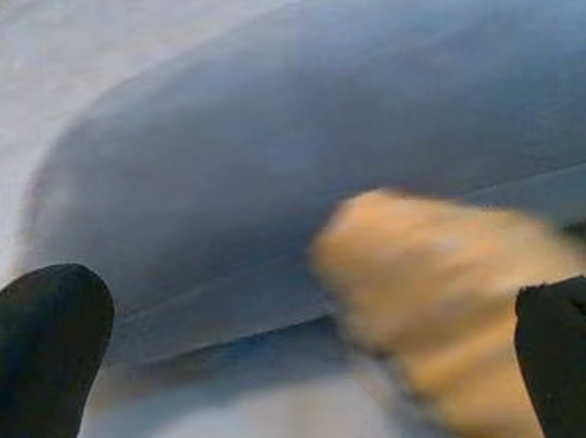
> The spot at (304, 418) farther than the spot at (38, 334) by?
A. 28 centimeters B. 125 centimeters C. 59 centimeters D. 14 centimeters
A.
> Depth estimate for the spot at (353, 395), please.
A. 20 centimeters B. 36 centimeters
B.
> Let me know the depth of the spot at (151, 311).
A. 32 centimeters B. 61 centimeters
A.
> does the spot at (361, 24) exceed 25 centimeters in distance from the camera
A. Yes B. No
A.
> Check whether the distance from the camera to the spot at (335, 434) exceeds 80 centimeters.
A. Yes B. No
B.
